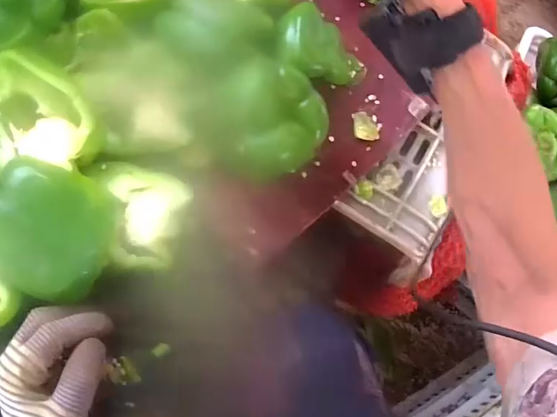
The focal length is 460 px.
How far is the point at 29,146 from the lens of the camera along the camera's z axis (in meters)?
0.298

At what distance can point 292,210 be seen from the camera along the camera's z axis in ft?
1.303

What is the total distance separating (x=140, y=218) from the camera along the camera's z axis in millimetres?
326

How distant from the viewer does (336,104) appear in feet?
1.365

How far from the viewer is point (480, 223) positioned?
275 mm

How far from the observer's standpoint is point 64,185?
29.5cm
